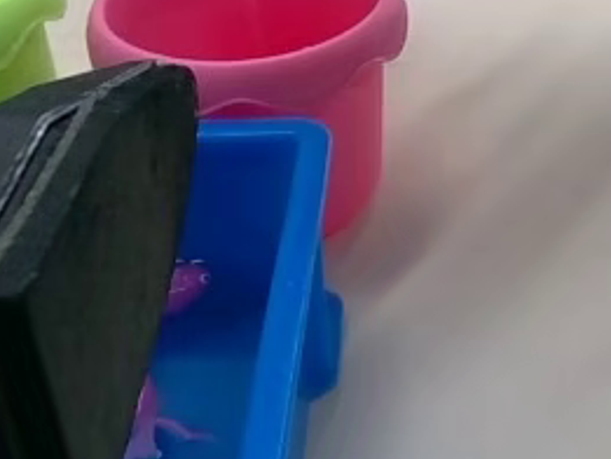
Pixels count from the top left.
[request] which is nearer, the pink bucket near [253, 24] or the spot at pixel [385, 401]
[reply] The spot at pixel [385, 401] sits closer.
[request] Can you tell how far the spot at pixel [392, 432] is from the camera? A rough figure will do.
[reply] I'd say 29 centimeters.
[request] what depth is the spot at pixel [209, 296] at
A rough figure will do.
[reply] That's 34 centimeters.
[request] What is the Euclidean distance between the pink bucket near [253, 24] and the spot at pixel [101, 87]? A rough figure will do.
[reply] It's about 32 centimeters.
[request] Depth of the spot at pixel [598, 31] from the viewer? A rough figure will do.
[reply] About 46 centimeters.
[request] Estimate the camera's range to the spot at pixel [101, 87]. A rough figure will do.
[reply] That's 8 centimeters.
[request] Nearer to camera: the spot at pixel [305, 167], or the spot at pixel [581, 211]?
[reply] Going with the spot at pixel [305, 167].
